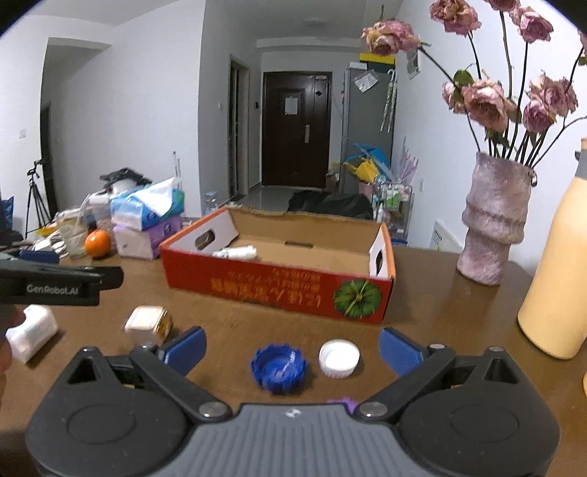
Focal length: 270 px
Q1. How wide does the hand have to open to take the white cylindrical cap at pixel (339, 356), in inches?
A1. 1.6 inches

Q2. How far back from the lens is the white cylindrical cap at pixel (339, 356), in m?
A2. 0.269 metres

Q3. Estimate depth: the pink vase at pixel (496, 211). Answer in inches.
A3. 14.5 inches

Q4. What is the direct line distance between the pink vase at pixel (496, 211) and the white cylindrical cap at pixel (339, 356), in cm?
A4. 36.6 centimetres

